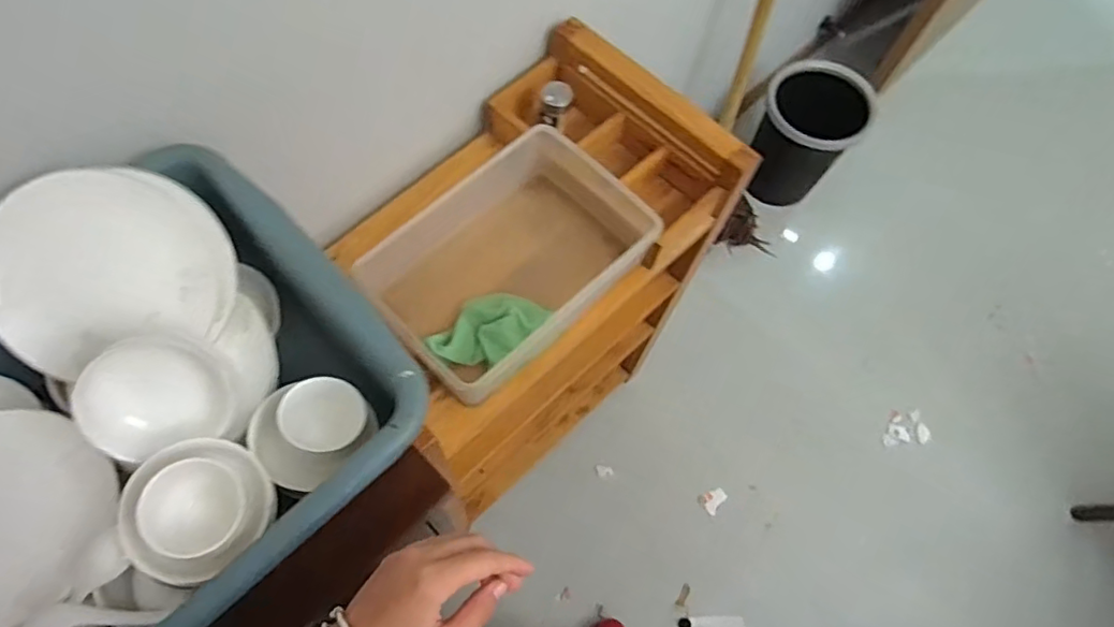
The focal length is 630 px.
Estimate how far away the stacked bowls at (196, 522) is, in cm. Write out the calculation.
Edges: (118, 513), (275, 513)
Real size ≈ 12.2 cm
Size in the image = 275 - 118 = 157 px
Depth = focal length × real size / size in the image = 630 × 12.2 / 157 = 49.0 cm
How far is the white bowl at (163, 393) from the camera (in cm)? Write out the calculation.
Edges: (69, 401), (237, 401)
Real size ≈ 13.8 cm
Size in the image = 237 - 69 = 168 px
Depth = focal length × real size / size in the image = 630 × 13.8 / 168 = 51.8 cm
